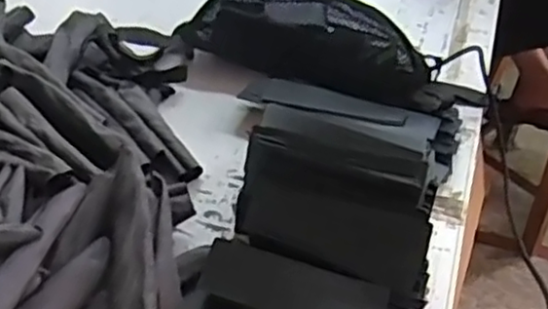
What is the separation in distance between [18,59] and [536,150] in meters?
1.437

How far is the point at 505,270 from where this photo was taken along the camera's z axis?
1.622 m

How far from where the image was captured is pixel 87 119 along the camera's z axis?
2.255 feet

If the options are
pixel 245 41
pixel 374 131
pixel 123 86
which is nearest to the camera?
pixel 374 131

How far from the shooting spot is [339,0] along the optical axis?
2.630ft

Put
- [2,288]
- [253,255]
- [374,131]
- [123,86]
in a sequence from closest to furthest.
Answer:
[2,288]
[253,255]
[374,131]
[123,86]

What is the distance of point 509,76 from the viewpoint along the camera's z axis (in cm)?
164.6

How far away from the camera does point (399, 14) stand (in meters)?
0.944

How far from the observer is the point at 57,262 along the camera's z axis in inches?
22.87

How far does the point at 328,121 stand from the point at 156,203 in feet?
0.590

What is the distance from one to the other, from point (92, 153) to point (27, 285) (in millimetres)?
158

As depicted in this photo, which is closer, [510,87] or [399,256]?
[399,256]

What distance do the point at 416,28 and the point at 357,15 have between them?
0.143m

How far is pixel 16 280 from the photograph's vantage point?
0.533 meters

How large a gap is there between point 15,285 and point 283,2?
0.450 metres

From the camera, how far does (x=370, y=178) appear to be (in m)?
0.608

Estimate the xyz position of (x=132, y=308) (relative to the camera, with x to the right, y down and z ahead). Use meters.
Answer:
(-0.110, 0.120, 0.557)

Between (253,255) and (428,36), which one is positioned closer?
(253,255)

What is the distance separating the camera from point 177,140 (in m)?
0.717

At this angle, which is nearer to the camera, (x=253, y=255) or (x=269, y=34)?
(x=253, y=255)

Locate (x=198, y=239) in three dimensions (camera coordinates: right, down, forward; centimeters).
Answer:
(-7.1, 7.9, 66.2)

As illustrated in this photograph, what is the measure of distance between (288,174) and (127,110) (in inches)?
8.39

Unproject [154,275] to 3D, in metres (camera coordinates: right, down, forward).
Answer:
(-0.097, 0.098, 0.577)
